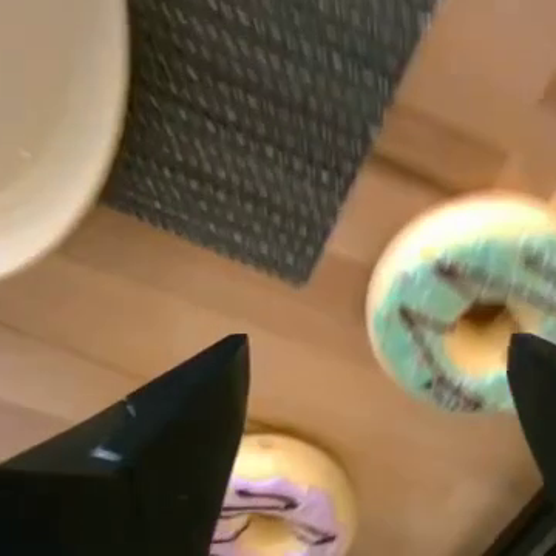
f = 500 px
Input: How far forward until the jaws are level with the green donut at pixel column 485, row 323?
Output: Around 7.3 cm to go.
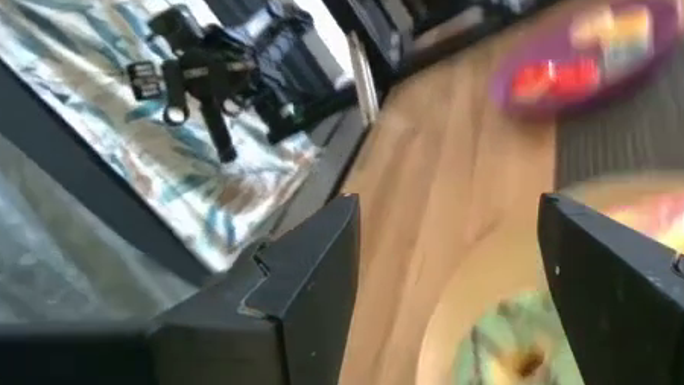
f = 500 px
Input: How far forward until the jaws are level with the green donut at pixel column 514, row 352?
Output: Around 9.2 cm to go.
